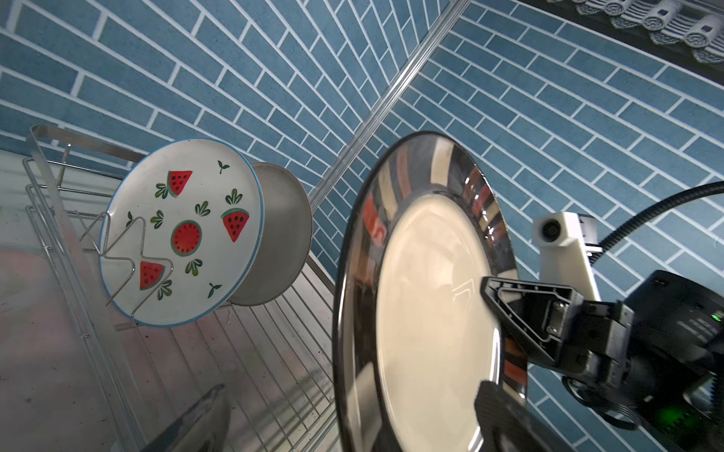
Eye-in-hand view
> How deep is the watermelon-print plate near x=192, y=189 relative to the fingertips, in the gripper's pointing direction?
24.6 centimeters
> Quick sanity check: is the dish rack near x=260, y=349 closer than 80 centimeters to the end effector tips?
yes
> Left or right of the gripper: the watermelon-print plate near x=192, y=189?
left
> Give the vertical distance between the gripper's pointing direction and the watermelon-print plate near x=192, y=189 in the hand-mounted camera view.
up: 0.9 centimeters
